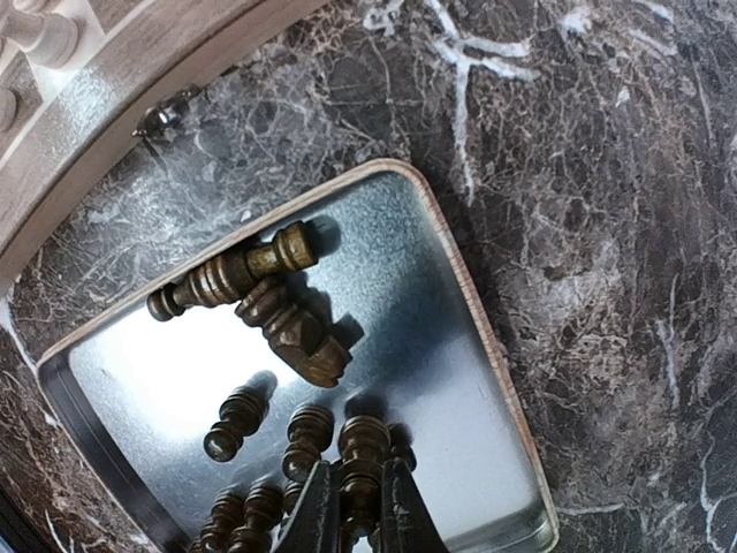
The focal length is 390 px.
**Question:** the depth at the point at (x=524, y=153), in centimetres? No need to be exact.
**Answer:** 11 centimetres.

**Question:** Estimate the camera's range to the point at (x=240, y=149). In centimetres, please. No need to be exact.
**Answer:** 12 centimetres.

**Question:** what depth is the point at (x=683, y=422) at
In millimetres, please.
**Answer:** 128 millimetres.

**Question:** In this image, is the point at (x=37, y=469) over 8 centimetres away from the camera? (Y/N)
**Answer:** Y.

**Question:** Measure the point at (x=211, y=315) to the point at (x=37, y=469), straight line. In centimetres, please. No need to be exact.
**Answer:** 16 centimetres.

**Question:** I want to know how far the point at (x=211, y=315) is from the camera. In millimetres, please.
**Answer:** 127 millimetres.

